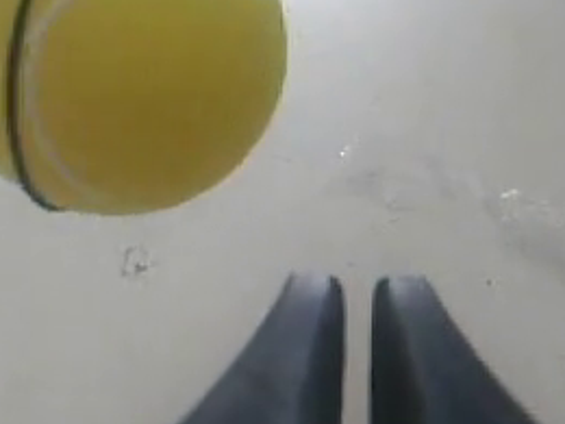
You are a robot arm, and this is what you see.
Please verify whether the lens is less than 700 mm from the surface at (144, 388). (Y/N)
Y

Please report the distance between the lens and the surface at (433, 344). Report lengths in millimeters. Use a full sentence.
From where the picture was taken, the surface at (433, 344) is about 98 mm away.

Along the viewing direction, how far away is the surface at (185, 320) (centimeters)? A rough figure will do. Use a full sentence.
From the lens, the surface at (185, 320) is about 33 cm away.

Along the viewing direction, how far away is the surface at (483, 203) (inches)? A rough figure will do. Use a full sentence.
The range from the camera to the surface at (483, 203) is 15 in.

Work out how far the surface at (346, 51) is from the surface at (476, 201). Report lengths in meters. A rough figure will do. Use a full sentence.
From the surface at (346, 51) to the surface at (476, 201) it is 0.09 m.

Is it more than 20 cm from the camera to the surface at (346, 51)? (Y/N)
Y

